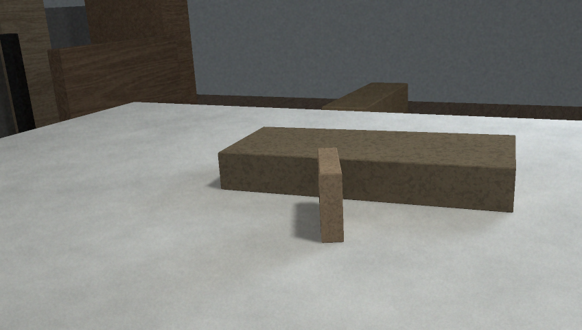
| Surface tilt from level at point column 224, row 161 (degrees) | 90° |
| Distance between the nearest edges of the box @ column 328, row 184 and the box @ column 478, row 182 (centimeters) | 1.8 cm |
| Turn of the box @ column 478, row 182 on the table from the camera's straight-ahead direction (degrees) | 68° |
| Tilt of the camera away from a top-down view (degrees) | 73° |
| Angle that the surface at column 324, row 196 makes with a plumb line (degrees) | 0° |
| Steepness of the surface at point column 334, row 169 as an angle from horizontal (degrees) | 0° |
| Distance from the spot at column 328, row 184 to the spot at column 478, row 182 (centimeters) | 12.0 cm |
